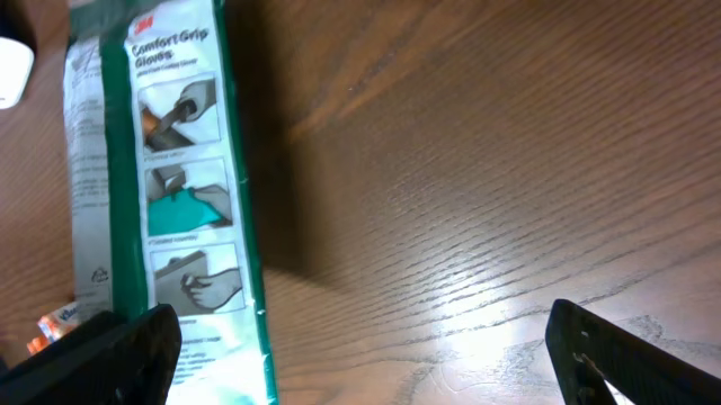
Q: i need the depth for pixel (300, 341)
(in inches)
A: 11.9 inches
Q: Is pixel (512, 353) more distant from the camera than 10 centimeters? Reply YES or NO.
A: YES
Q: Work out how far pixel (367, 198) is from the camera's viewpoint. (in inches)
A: 9.7 inches
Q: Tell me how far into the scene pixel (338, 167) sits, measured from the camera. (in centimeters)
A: 24.8 centimeters
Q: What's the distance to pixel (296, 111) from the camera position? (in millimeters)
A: 250 millimeters
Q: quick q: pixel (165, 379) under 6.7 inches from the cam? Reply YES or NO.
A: YES
